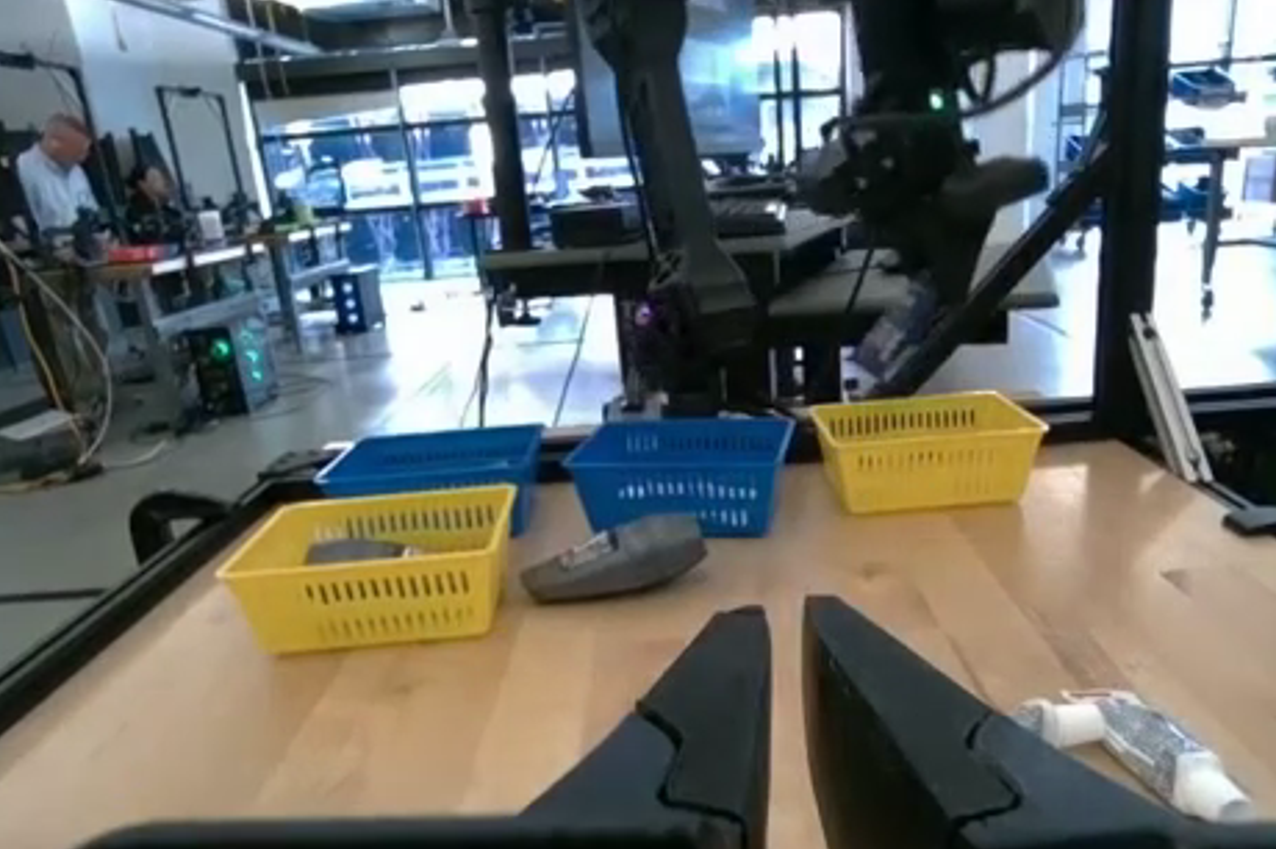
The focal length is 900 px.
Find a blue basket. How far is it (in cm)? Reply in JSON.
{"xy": [694, 484], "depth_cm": 61.2}
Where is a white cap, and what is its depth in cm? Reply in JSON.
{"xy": [1205, 794], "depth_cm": 31.9}
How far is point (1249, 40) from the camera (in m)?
3.41
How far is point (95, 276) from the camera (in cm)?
330.6
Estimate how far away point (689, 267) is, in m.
0.70
